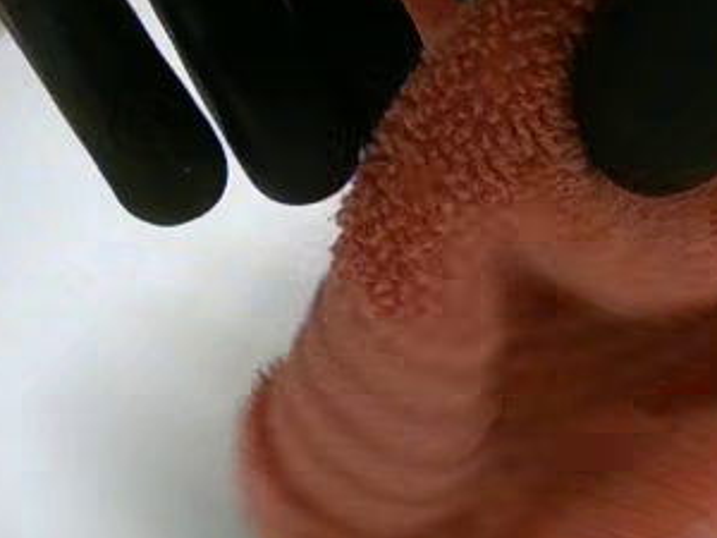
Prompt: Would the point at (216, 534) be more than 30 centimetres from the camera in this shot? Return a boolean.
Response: false

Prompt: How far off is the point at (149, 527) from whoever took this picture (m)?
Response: 0.224 metres

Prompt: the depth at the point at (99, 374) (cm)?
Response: 27.3 centimetres

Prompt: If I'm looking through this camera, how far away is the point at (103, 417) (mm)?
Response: 259 millimetres

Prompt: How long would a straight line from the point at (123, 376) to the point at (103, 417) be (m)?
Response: 0.013 metres

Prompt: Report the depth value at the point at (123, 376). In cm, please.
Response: 26.7 centimetres

